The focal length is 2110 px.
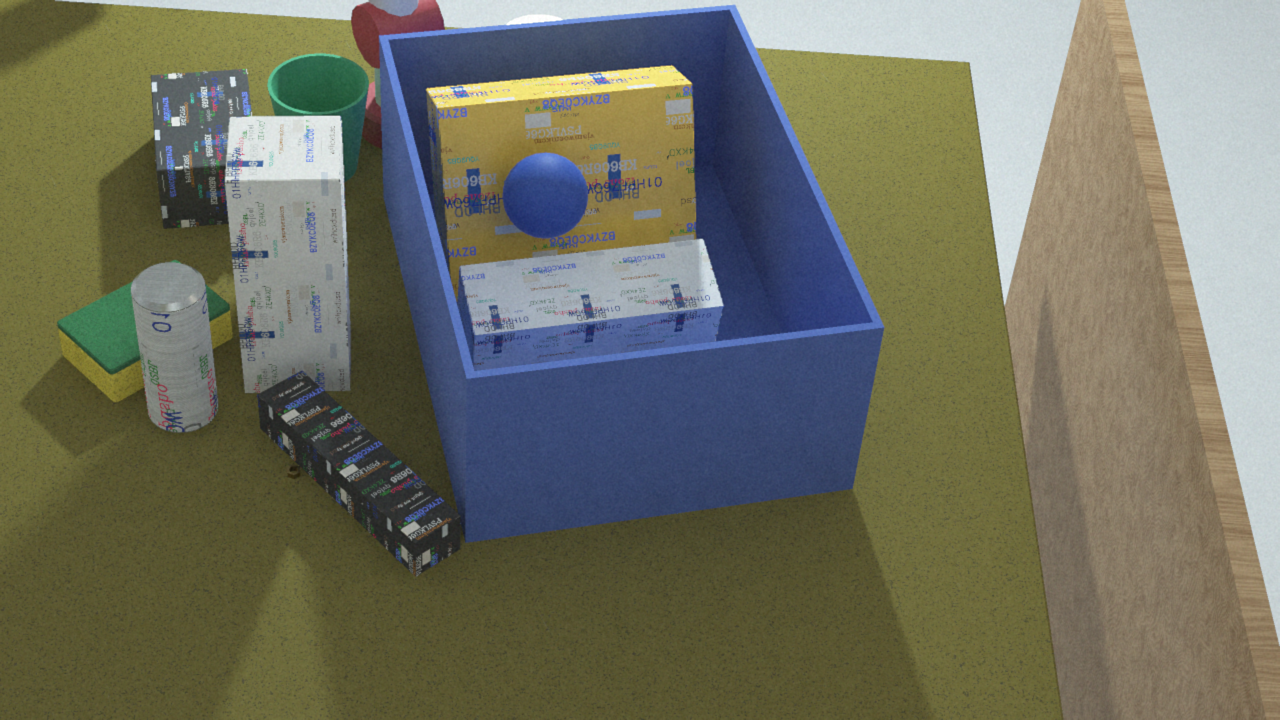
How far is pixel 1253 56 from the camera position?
130.27 inches

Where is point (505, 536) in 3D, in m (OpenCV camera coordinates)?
(-0.099, 0.130, 1.561)

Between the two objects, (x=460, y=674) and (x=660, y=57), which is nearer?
(x=460, y=674)

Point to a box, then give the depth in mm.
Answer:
(579, 125), 1672 mm

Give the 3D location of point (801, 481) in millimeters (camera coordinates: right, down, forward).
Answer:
(122, 92, 1597)

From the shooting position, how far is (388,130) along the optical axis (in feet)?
5.668

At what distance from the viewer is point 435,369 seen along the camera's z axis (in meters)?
1.608

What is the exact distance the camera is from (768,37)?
326.4 cm

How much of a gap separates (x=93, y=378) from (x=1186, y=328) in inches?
32.95

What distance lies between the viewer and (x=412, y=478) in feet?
5.069

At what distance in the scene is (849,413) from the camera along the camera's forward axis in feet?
5.104

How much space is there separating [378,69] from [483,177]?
0.740ft

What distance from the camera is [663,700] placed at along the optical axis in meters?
1.464

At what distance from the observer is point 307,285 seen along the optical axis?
5.175 ft

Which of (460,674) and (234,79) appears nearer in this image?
(460,674)

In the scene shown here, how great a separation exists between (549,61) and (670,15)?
0.108 metres

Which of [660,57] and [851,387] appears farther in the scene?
[660,57]

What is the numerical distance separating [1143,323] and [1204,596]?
286 mm
